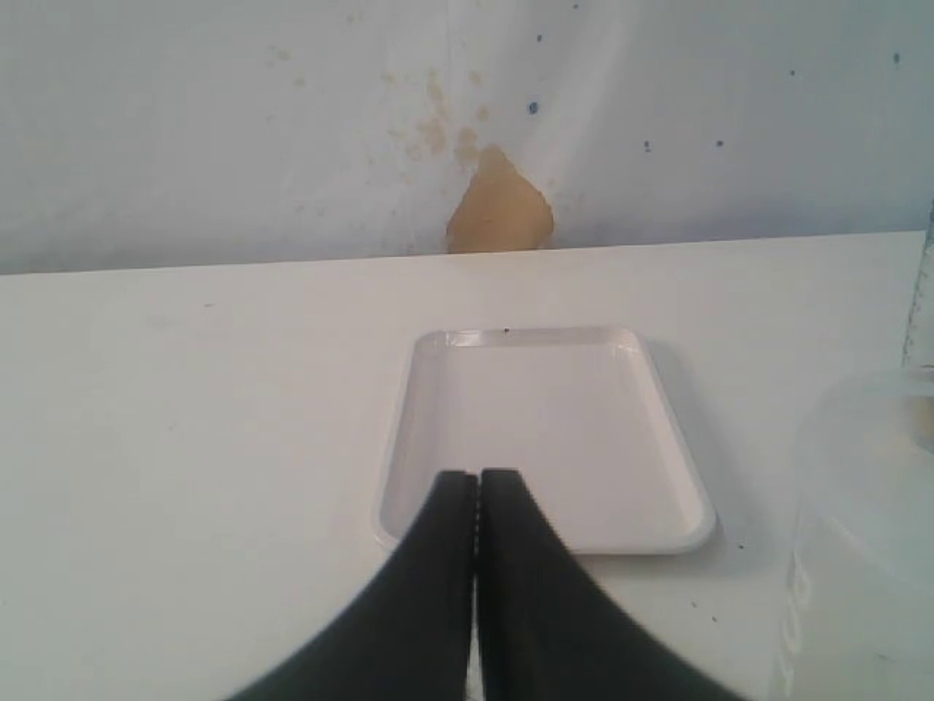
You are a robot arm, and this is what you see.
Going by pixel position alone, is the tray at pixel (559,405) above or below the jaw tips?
above
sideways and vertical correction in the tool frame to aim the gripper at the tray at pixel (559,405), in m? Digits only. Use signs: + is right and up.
(0.062, -0.150)
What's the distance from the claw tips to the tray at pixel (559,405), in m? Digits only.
0.365
